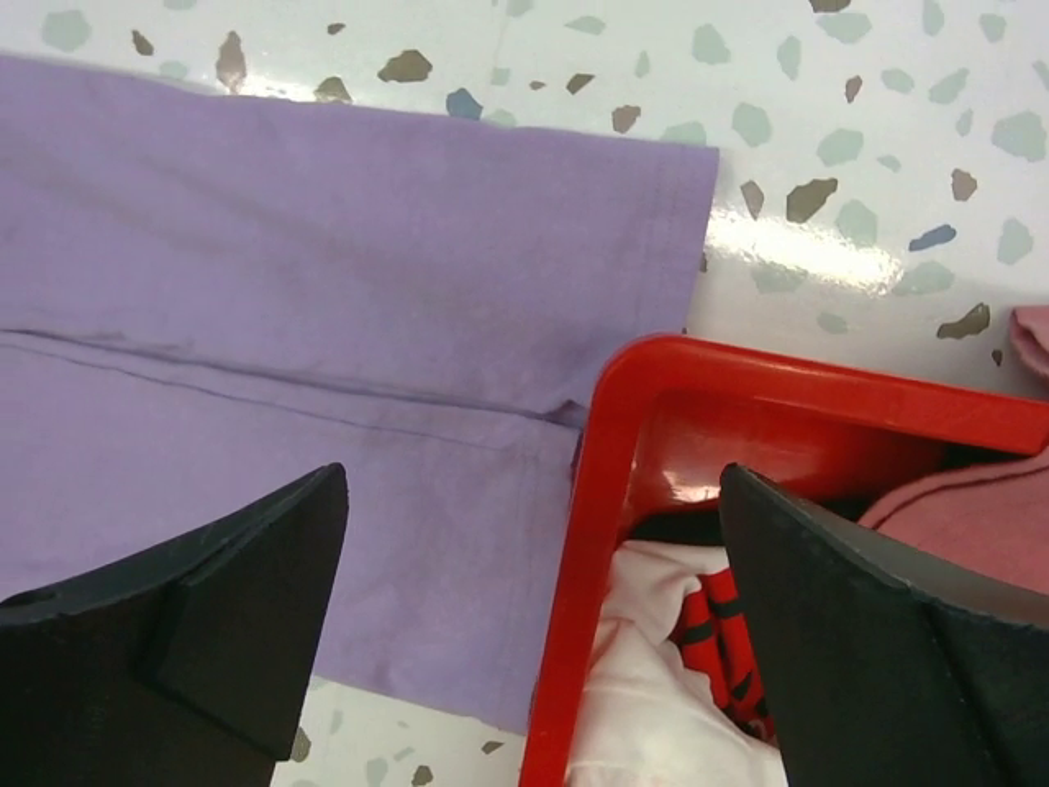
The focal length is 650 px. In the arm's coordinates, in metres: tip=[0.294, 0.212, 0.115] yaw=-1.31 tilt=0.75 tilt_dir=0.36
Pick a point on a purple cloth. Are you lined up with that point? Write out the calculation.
Purple cloth: at (256, 291)
Spot straight below the gripper: (559, 414)
Error right in the image ≈ -0.120 m
Error up in the image ≈ 0.048 m
Image right, in the arm's axes = (cos(yaw), sin(yaw)) = (cos(-1.31), sin(-1.31)) = (0.258, -0.966)
Image up, in the arm's axes = (-sin(yaw), cos(yaw)) = (0.966, 0.258)
Move = error right · image right + error up · image up = -0.120 · (0.258, -0.966) + 0.048 · (0.966, 0.258) = (0.015, 0.128) m
Goal = tip + move = (0.294, 0.212) + (0.015, 0.128) = (0.309, 0.340) m
Distance to move = √(0.015² + 0.128²) = 0.129 m
Lined up (within 0.02 m)? 0.129 ≥ 0.02, so no
